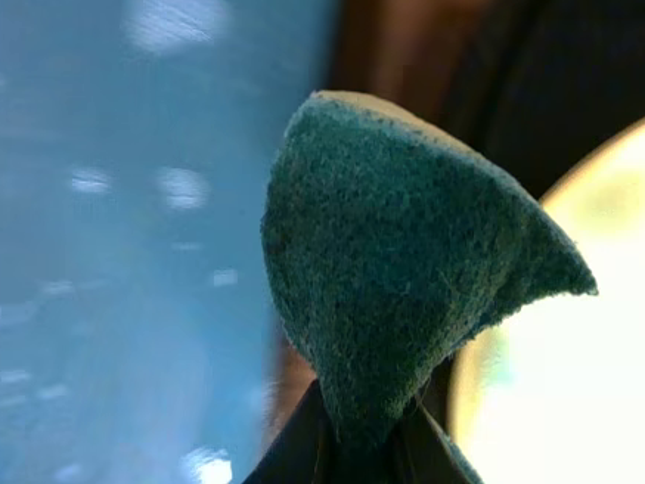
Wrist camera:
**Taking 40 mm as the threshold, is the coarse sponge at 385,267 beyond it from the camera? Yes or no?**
Yes

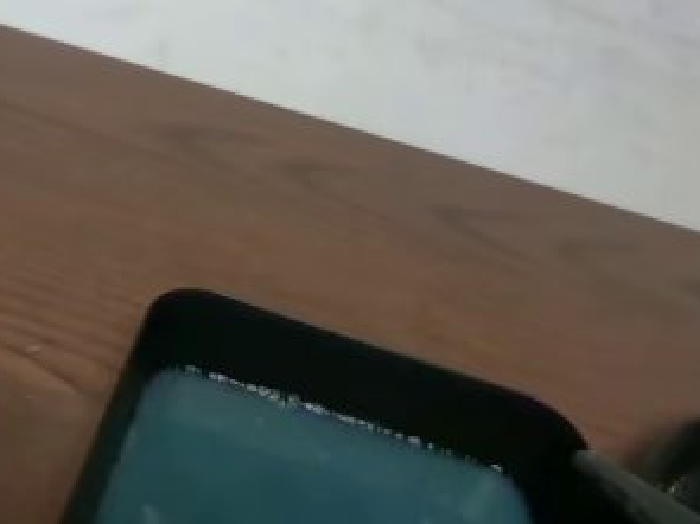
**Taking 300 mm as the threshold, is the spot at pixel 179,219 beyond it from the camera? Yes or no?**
Yes

